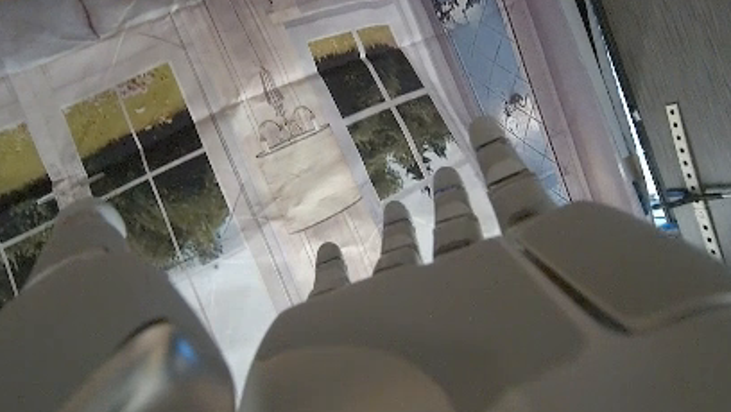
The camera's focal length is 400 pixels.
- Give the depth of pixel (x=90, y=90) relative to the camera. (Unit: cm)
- About 49.2 cm
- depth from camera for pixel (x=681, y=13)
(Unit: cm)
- About 143.6 cm
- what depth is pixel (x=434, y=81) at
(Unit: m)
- About 0.671 m
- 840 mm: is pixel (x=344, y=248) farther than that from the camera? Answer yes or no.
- No
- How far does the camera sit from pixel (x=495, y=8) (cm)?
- About 72.2 cm
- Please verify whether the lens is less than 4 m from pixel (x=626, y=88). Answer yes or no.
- Yes
